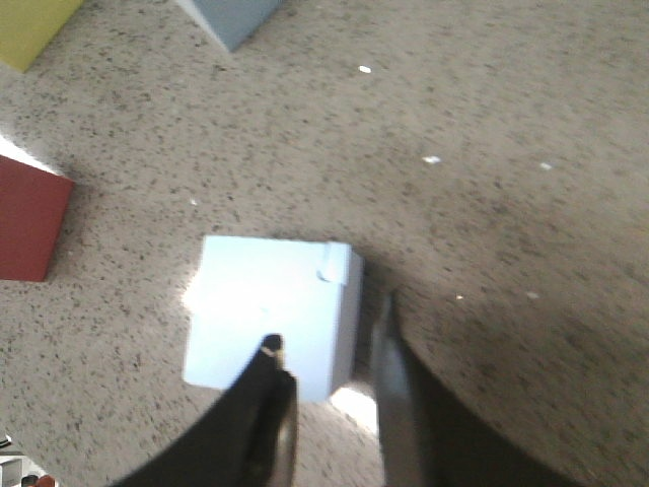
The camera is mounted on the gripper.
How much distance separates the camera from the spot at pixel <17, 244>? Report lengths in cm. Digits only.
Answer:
25.6
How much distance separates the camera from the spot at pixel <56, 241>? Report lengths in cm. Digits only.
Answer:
28.4
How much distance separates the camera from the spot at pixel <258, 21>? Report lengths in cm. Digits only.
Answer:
28.1
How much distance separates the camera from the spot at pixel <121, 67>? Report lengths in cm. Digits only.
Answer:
29.5
